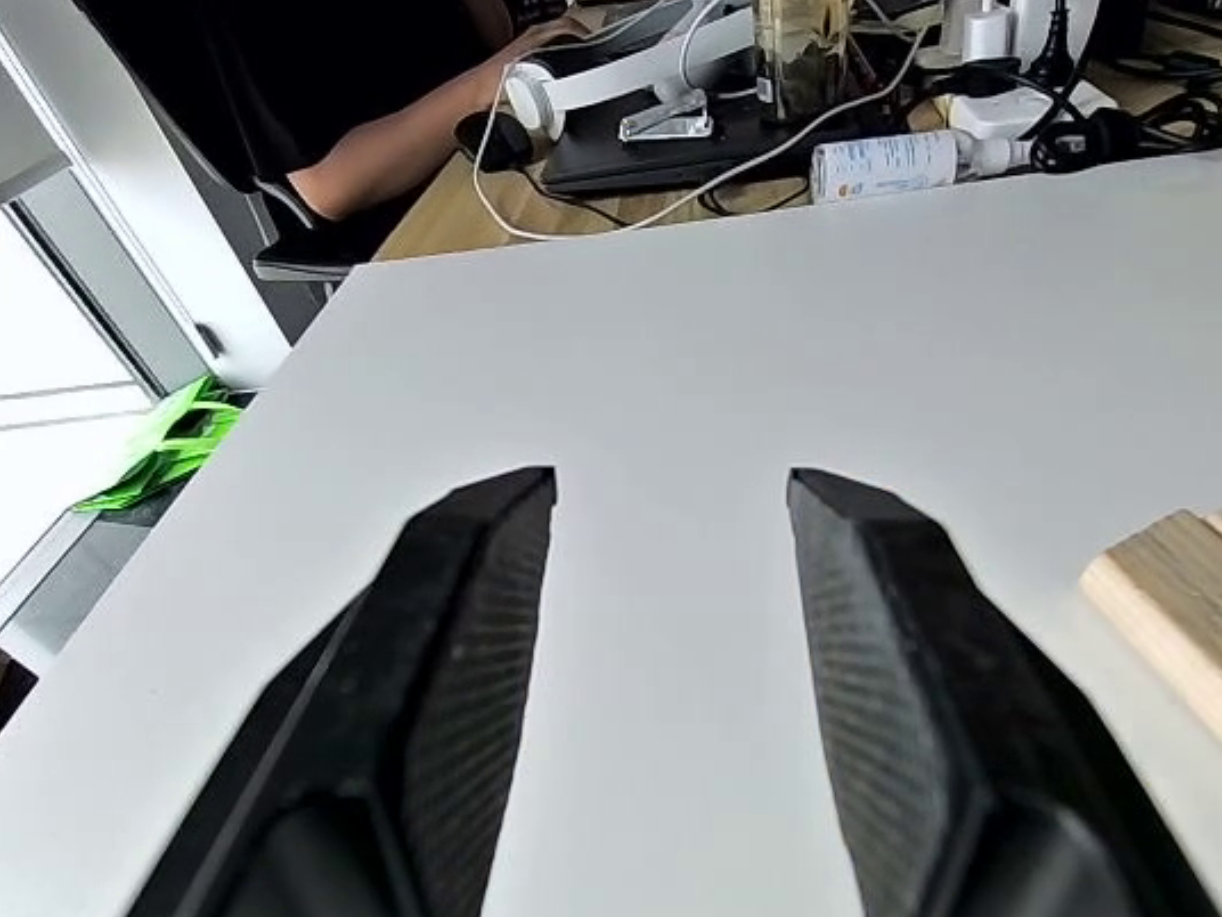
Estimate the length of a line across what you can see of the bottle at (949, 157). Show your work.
Physical size ≈ 14.1 cm
Opposite edges: (812, 175), (1029, 148)
Size in the image = √((1029 - 812)² + (175 - 148)²) = 219 px
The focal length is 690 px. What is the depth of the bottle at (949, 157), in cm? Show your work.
Depth = focal length × physical size / size in the image = 690 × 14.1 / 219 = 44.4 cm
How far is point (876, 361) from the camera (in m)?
0.33
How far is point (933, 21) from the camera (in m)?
0.55
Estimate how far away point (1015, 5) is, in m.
0.50
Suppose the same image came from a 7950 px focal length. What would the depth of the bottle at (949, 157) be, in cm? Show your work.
Depth = focal length × physical size / size in the image = 7950 × 14.1 / 219 = 511.8 cm
